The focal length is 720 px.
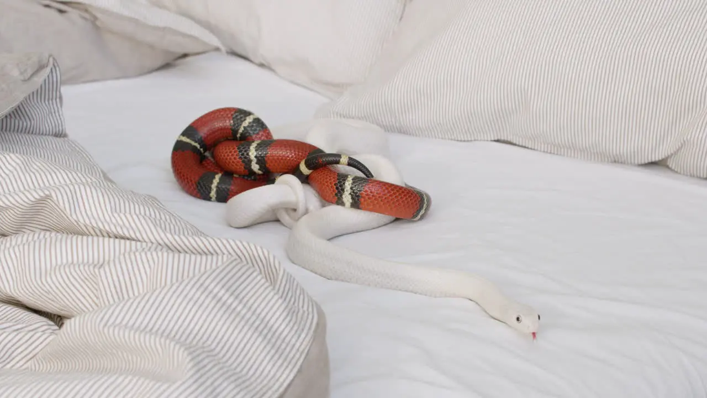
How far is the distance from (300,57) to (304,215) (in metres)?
0.87

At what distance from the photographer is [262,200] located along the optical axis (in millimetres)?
1179

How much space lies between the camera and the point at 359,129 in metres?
1.45

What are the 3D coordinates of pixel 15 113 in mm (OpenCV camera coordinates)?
(-530, -134, 1134)

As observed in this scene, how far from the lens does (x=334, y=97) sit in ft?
6.32

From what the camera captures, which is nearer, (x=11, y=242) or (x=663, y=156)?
(x=11, y=242)

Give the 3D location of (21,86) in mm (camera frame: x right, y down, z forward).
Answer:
(-508, -172, 1104)

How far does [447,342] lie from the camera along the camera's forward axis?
2.75 feet

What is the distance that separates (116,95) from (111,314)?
142 centimetres

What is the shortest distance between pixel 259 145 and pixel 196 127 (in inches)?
6.6

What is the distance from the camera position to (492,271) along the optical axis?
103 cm

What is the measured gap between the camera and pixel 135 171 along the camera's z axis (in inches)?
56.4

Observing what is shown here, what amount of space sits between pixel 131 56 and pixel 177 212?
957mm

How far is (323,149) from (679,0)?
72 cm

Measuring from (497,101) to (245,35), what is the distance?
0.90m

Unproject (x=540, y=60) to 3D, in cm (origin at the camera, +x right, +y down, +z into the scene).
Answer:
(37, -27, 142)

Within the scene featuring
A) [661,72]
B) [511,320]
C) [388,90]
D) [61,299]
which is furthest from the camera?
[388,90]

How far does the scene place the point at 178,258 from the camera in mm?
666

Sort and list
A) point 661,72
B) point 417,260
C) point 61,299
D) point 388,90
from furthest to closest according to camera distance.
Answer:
point 388,90, point 661,72, point 417,260, point 61,299

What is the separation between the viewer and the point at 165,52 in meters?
2.10

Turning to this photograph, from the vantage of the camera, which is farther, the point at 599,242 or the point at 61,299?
the point at 599,242

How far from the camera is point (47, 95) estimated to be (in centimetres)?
120

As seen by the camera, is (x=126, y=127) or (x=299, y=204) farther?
(x=126, y=127)
